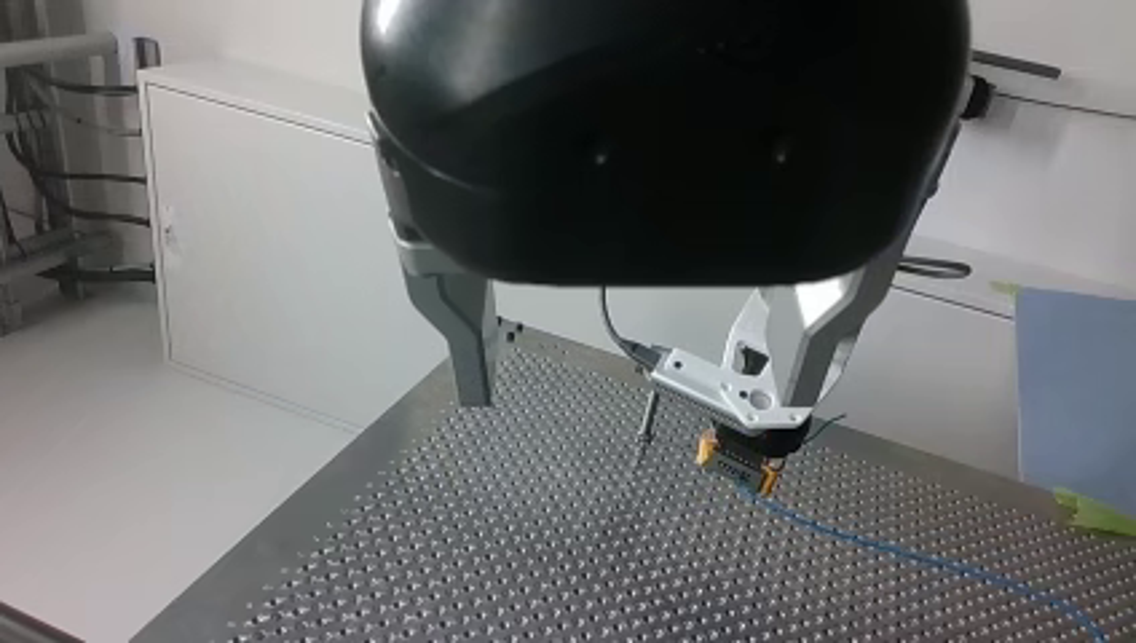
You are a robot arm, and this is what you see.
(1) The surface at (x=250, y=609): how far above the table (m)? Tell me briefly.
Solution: It's 0.000 m up.
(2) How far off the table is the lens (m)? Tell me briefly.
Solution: The camera is at 0.498 m.
